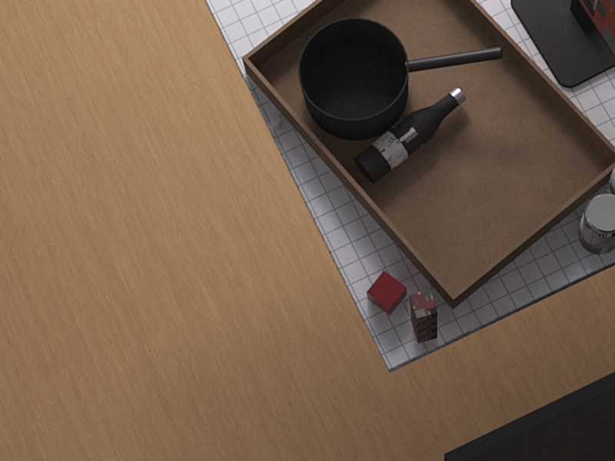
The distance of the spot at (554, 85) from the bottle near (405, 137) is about 0.28 m.
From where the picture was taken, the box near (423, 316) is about 2.57 m away.
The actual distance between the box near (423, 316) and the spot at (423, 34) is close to 0.62 m.
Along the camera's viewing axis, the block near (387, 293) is 2.73 m out.
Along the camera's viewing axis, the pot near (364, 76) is 2.90 m out.
